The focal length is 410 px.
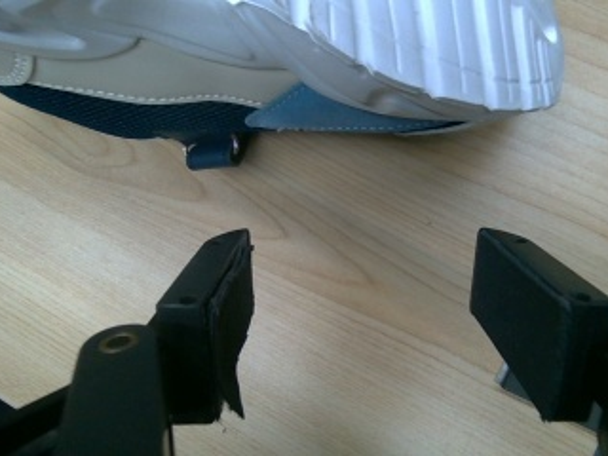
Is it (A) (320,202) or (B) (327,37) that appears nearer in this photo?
(B) (327,37)

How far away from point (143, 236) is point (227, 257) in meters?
0.10

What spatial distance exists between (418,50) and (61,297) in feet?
0.57

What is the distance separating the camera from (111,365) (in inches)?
2.49

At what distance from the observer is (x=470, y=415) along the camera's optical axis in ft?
0.50

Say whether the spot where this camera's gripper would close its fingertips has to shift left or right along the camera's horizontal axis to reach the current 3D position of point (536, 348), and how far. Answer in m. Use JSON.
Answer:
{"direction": "right", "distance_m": 0.029}

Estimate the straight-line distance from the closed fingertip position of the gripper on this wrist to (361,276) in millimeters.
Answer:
55

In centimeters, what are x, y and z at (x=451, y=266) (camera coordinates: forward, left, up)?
(16.0, -5.8, -1.5)

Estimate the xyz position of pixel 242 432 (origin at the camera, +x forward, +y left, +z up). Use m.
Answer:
(0.166, 0.024, -0.082)

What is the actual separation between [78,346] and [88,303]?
0.02 metres

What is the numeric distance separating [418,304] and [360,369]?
3.5 cm

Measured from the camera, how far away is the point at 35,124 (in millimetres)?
194

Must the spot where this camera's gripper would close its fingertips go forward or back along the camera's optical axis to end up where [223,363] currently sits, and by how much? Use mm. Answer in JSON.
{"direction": "back", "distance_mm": 36}

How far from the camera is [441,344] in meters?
0.16

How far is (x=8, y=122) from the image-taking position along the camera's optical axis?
0.643 ft

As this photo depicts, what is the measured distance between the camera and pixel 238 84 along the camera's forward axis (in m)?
0.12

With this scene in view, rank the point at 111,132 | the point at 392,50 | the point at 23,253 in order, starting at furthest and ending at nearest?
1. the point at 23,253
2. the point at 111,132
3. the point at 392,50

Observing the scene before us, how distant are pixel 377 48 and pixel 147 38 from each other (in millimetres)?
58

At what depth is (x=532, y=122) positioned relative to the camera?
0.527 ft

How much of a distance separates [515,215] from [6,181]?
0.22 m

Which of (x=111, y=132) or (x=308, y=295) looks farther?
(x=308, y=295)

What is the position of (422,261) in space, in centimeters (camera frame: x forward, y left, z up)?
(16.2, -4.7, -1.3)

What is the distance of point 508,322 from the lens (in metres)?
0.09

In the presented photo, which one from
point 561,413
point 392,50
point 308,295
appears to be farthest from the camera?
point 308,295

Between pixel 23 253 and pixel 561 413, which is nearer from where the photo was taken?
pixel 561 413

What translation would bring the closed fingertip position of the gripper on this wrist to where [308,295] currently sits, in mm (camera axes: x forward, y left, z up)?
(56, 13, -19)

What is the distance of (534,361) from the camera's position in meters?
0.08
